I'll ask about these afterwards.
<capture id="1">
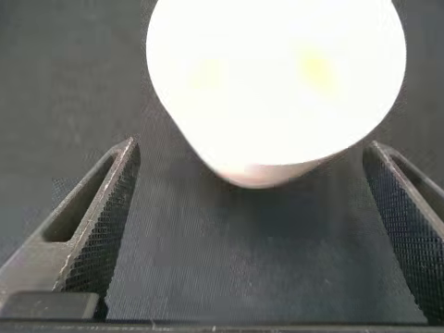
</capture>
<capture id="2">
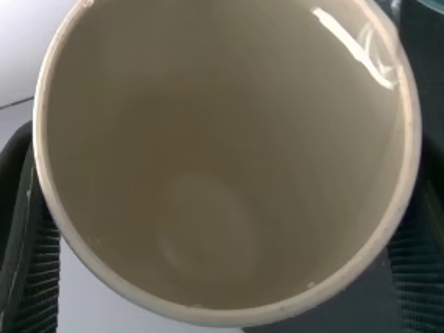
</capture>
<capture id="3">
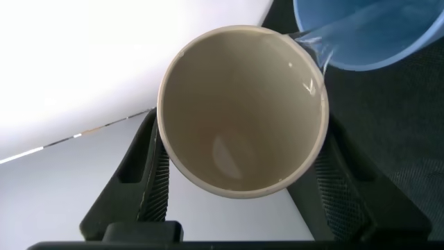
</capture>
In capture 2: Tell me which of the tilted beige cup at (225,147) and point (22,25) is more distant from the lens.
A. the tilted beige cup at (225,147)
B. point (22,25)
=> B.
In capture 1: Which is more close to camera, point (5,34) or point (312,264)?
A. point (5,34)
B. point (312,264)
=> B.
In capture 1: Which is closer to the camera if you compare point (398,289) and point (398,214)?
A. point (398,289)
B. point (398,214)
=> B.
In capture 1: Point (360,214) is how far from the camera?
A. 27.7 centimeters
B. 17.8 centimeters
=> B.
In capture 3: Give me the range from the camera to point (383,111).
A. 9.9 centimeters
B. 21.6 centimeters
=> B.
